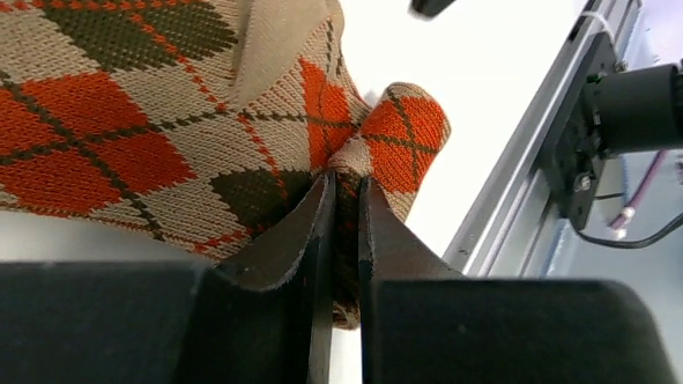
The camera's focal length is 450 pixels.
Operator: Which way is the tan-brown argyle sock at pixel (139, 82), left or right of the gripper jaws?
Robot: Left
